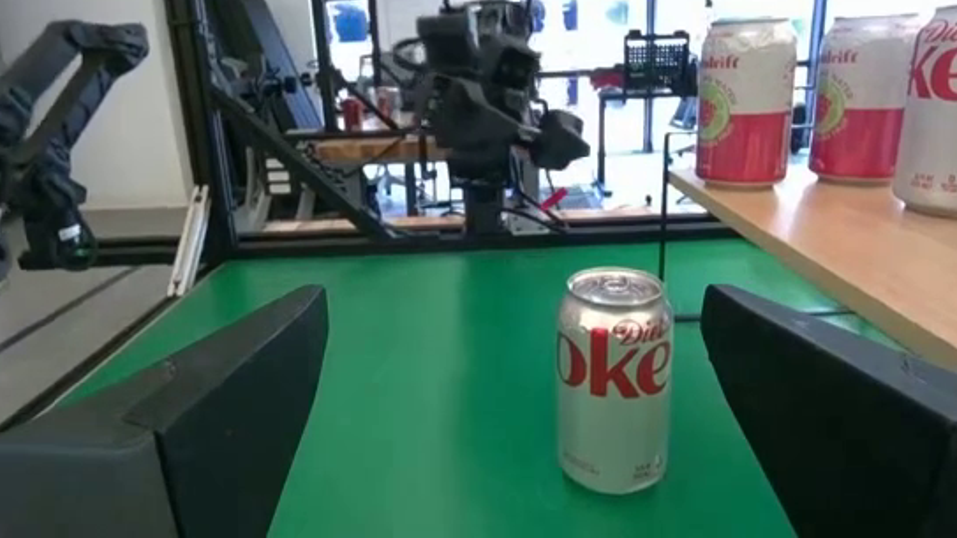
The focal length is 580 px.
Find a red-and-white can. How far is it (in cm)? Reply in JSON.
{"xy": [615, 320], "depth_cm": 31.0}
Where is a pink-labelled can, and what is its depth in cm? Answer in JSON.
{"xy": [746, 76], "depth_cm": 41.5}
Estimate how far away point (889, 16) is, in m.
0.384
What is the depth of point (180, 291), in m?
0.733
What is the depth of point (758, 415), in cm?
9.1
